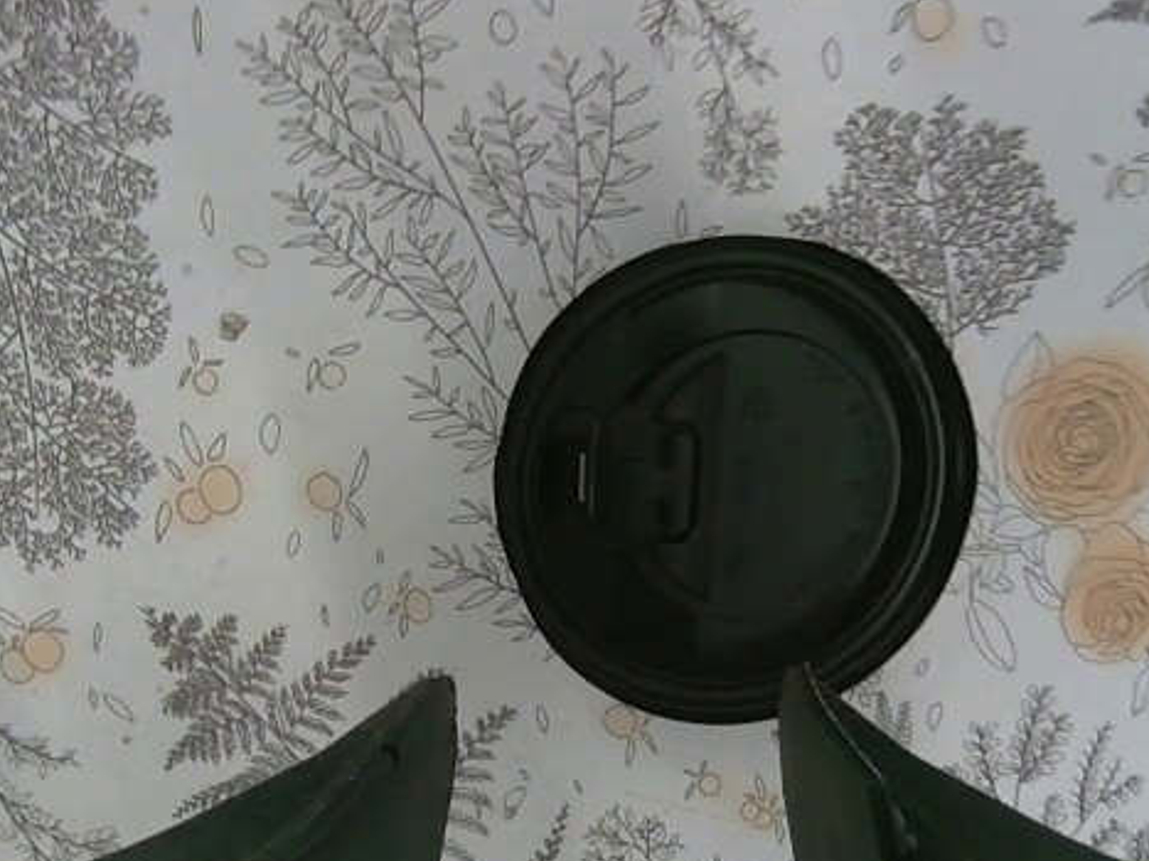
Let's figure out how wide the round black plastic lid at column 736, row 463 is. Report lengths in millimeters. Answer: 94
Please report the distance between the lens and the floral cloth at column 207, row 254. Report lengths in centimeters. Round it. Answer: 21
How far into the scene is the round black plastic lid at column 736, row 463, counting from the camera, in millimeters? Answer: 192
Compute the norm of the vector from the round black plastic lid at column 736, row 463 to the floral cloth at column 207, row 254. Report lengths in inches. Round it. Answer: 5
